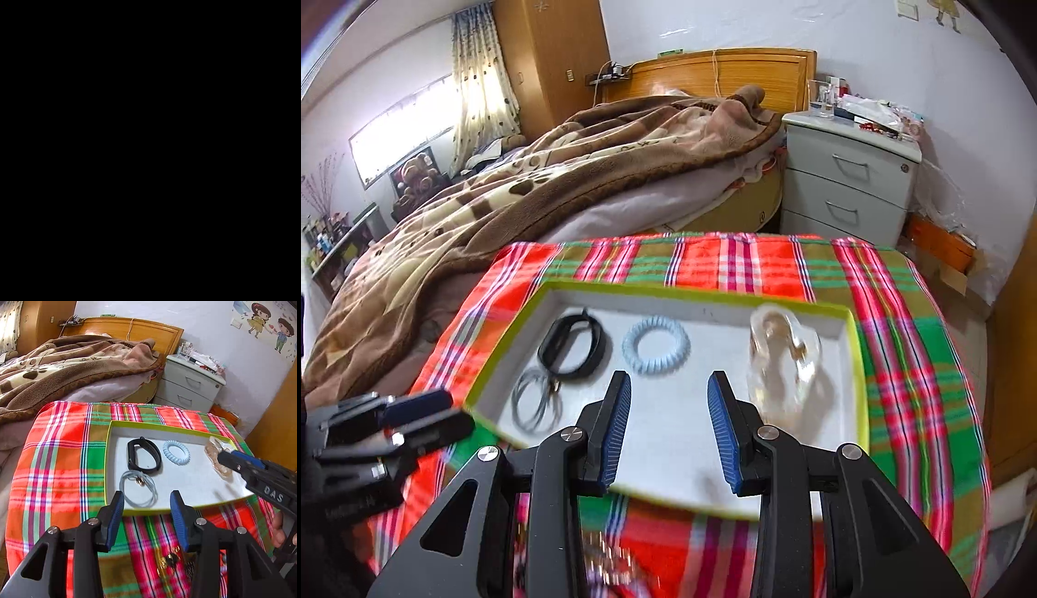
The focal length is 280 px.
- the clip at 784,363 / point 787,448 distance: 10 cm
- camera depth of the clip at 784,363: 16 cm
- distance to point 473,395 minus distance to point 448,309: -22 cm
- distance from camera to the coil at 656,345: 23 cm
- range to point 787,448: 7 cm
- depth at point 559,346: 23 cm
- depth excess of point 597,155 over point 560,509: 75 cm
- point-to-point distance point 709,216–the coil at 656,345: 51 cm
